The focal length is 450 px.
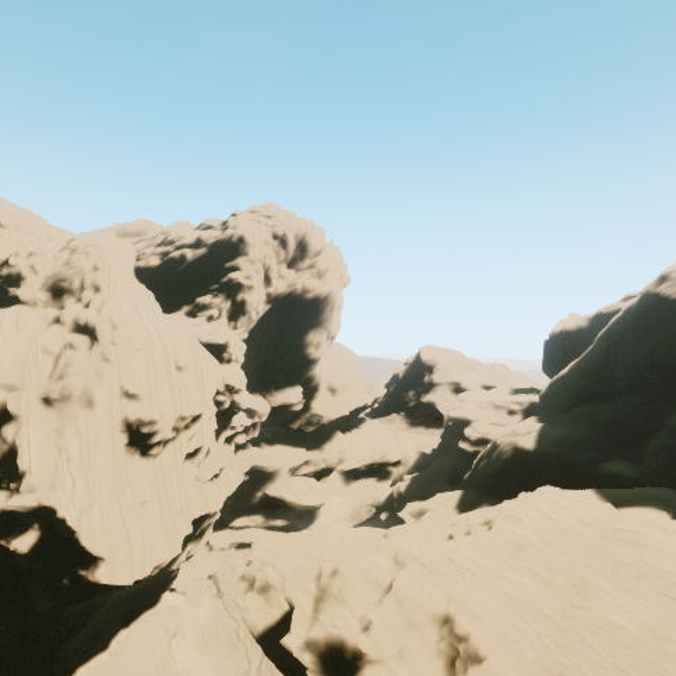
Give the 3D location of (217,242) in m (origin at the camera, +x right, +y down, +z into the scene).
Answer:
(-16.10, -12.68, 60.42)

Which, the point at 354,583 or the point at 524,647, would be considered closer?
the point at 524,647

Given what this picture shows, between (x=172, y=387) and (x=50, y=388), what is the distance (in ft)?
32.5

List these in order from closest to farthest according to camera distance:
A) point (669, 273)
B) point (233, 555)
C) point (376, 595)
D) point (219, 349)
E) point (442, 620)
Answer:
point (442, 620) → point (376, 595) → point (669, 273) → point (219, 349) → point (233, 555)

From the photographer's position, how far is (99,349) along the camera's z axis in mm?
41400

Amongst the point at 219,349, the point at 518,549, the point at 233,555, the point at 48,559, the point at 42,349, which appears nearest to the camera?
the point at 518,549

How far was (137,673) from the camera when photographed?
1584 inches

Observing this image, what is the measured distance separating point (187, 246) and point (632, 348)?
5393 centimetres

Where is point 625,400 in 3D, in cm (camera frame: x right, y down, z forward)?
(2860, 623, 4388)

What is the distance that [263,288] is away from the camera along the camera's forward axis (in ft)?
213

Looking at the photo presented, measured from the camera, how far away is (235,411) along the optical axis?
183ft

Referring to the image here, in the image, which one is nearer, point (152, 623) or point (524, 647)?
point (524, 647)

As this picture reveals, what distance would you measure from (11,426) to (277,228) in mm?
41554

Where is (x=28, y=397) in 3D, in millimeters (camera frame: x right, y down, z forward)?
(-25689, 4976, 37371)

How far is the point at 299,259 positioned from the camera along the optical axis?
235 feet

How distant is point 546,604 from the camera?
23.3 meters

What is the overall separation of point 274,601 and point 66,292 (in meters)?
37.2

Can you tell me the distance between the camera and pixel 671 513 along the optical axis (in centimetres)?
2995

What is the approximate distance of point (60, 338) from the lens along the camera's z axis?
42.1 meters

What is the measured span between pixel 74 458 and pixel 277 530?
3689cm

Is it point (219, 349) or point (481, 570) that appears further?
point (219, 349)

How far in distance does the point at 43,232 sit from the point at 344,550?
55712mm

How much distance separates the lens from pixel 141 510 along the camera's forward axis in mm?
37946
